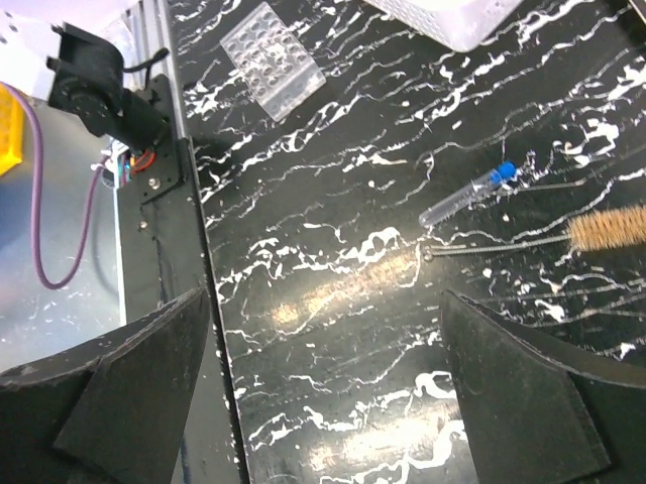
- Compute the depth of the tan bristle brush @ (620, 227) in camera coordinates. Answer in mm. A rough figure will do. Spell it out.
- Two hundred seventy-two millimetres
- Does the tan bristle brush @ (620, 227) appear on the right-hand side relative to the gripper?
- Yes
